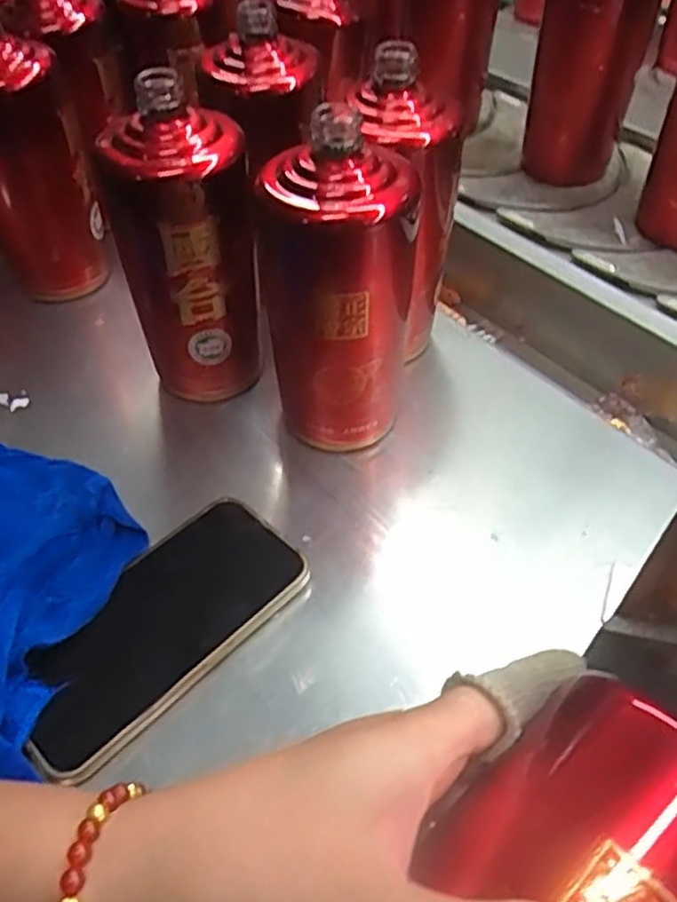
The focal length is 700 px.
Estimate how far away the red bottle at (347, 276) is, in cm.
40.7
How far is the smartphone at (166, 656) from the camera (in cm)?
36.2
